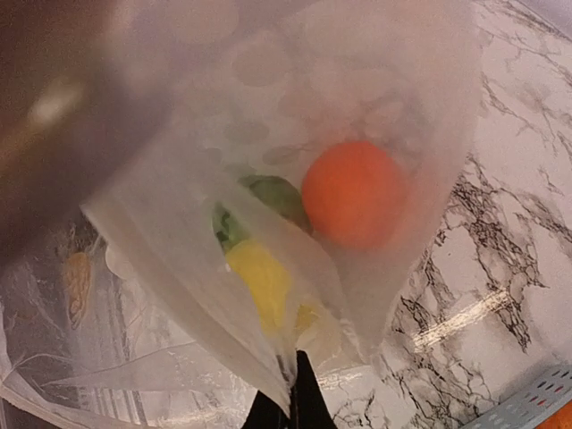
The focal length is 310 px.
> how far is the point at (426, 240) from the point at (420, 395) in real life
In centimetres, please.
13.2
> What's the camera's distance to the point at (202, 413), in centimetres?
25.5
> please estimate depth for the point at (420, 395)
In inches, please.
7.8
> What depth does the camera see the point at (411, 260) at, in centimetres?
24.6
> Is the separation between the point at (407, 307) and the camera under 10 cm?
no
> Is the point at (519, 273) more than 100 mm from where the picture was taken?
yes
